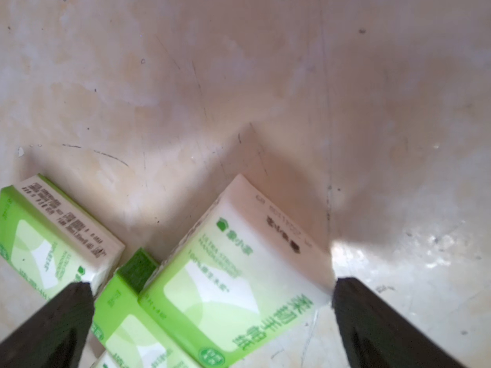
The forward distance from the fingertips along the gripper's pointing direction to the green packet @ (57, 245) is 0.045 meters.
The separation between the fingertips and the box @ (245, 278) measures 0.016 meters.
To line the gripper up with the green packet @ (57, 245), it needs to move 0.083 meters left.
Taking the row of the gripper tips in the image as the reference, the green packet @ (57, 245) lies above it.
